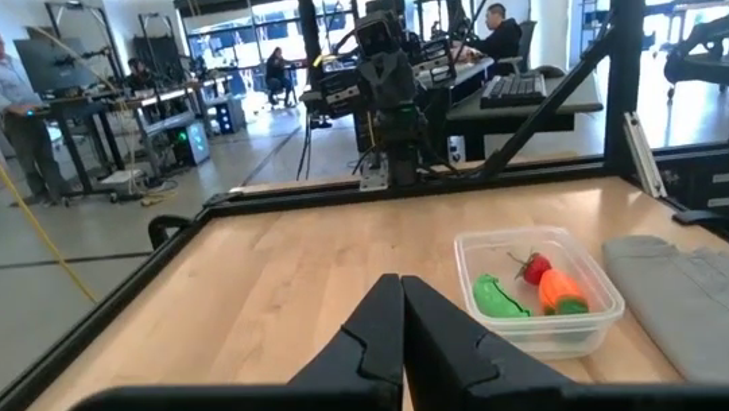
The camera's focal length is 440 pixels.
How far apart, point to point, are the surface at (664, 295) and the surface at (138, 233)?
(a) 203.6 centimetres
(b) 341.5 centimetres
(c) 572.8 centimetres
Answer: b
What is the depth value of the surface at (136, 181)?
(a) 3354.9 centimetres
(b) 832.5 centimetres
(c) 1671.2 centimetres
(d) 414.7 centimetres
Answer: d
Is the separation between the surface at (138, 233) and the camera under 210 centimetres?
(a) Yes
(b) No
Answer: b
